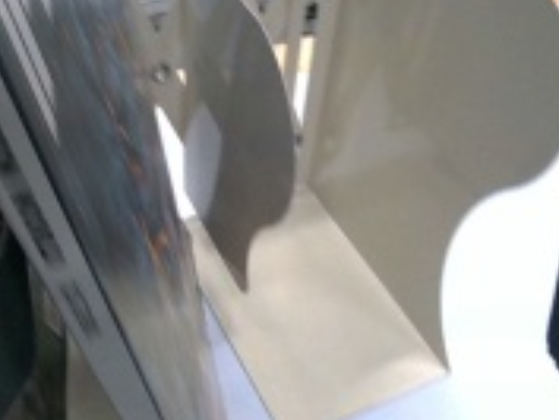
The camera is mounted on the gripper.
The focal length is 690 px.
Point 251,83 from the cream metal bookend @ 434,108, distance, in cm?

7.6

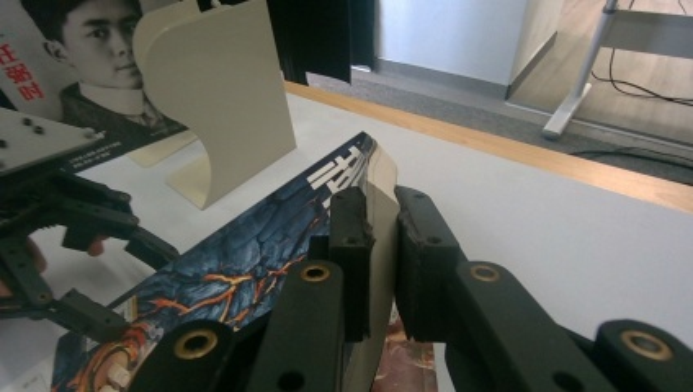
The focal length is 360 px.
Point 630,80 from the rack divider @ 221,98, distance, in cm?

215.8

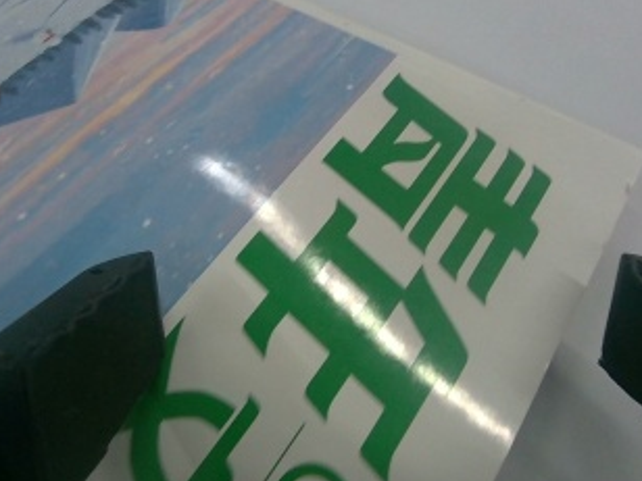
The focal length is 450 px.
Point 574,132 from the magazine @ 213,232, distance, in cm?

9.9

